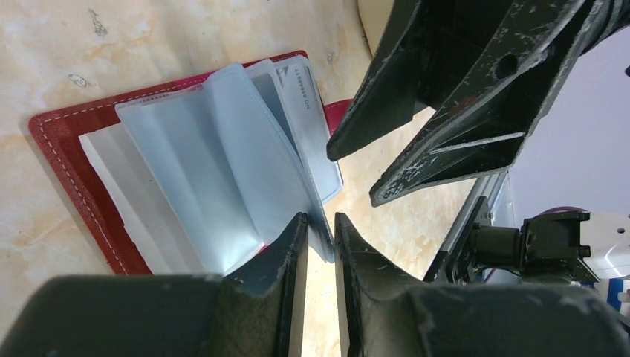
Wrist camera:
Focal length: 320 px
Q1. For this photo, is the holder at (56,149) or point (585,174) closer to the camera?
[1] point (585,174)
[2] the holder at (56,149)
A1. [2]

Q2. Please determine how far apart point (585,174) and the holder at (56,149) are.
[1] 30.3 cm
[2] 82.0 cm
[3] 49.8 cm
[4] 134.8 cm
A2. [2]

Q3. Would point (377,175) be more than 60 cm from the camera in this shot?
[1] Yes
[2] No
A3. [2]

Q4. Point (612,270) vs point (397,159): is the first one farther from the camera?
[1] No
[2] Yes
A4. [2]

Q5. Point (506,136) — depth?
[1] 15.2 cm
[2] 26.0 cm
[3] 44.7 cm
[4] 76.6 cm
A5. [1]

Q6. How much distance lies between point (171,152) and point (397,159), point to point?
[1] 9.8 cm
[2] 7.0 cm
A6. [1]

Q7. How far off is point (171,152) from whoever took this picture?
[1] 13.3 cm
[2] 8.2 cm
A7. [1]

